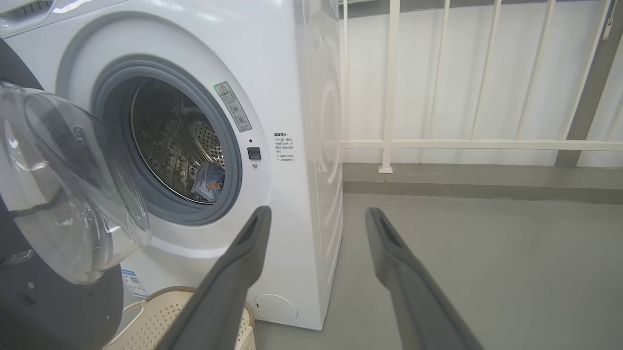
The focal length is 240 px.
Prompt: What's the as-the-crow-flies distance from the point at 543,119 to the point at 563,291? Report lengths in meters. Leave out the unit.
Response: 0.933

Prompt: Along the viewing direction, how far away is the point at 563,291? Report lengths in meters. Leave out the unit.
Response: 0.642

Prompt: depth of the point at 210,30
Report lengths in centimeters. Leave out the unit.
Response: 33.6

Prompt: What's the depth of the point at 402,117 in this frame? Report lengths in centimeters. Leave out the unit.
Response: 134.5

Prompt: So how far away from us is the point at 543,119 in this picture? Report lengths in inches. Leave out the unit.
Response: 44.9

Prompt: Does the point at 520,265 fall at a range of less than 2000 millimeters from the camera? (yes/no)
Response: Yes

